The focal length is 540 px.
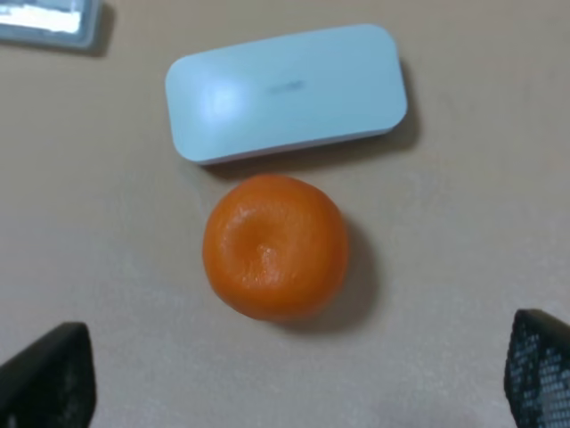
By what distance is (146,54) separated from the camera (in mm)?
334

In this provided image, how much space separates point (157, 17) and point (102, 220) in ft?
0.424

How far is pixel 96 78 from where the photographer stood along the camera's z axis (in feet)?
1.093

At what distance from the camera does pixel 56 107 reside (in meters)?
0.331

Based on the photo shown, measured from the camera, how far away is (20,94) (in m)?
0.333

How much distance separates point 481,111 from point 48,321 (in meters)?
0.279

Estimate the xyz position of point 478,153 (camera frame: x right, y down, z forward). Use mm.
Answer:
(112, -35, 319)

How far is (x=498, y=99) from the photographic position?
1.059 ft

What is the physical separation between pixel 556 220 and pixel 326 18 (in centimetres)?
18.0

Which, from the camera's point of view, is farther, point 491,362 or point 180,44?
point 180,44

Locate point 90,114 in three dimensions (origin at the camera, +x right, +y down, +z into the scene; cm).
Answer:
(-11.9, -6.0, 33.0)

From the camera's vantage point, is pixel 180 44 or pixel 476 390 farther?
pixel 180 44

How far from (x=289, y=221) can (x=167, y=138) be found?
11.2 centimetres

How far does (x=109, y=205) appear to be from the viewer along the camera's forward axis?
32.2cm

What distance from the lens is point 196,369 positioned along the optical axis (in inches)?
12.11

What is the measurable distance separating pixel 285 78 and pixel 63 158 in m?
0.142

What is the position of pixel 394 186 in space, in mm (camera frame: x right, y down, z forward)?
(63, -16, 317)

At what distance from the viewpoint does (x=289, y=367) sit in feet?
1.003

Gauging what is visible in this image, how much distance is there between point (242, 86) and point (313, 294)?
0.399ft

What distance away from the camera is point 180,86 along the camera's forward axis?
0.302 m
